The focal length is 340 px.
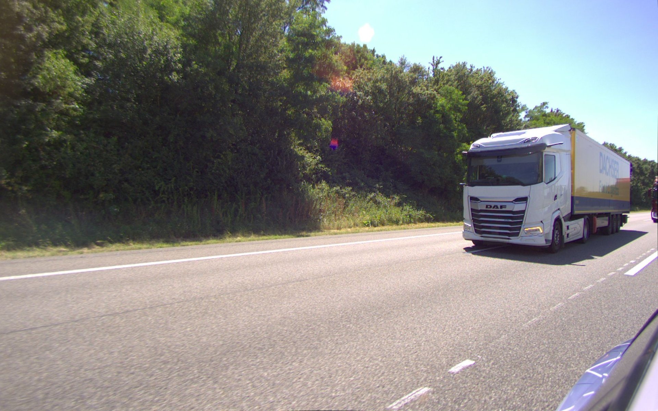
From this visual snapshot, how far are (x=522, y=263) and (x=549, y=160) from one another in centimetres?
363

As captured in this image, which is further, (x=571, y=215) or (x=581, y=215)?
(x=581, y=215)

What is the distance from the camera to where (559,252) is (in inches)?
401

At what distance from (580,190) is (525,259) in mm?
5032

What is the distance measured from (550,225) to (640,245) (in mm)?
4855

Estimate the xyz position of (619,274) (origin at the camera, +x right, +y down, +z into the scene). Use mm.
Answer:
(6090, 1441, 7020)

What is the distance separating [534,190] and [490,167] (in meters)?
2.54

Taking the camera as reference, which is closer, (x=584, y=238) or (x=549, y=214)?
(x=549, y=214)

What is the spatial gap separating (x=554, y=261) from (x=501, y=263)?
61.1 inches

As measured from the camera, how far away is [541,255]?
9.52 m

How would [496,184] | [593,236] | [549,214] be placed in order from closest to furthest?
1. [549,214]
2. [496,184]
3. [593,236]

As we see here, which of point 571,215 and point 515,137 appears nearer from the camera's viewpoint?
point 515,137

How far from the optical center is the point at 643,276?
6803 millimetres

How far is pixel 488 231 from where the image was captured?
10808 mm

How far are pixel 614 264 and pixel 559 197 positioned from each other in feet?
8.73

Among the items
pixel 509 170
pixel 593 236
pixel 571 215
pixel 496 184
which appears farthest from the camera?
pixel 593 236

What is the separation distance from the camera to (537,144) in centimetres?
991

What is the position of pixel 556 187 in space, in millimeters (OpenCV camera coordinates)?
(6904, -416, 10123)

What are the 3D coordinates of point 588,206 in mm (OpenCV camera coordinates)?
(9748, 174, 12583)

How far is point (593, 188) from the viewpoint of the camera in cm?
1319

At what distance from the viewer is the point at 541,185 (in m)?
9.77

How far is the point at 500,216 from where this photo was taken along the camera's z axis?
1049cm

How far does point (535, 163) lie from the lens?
12054mm
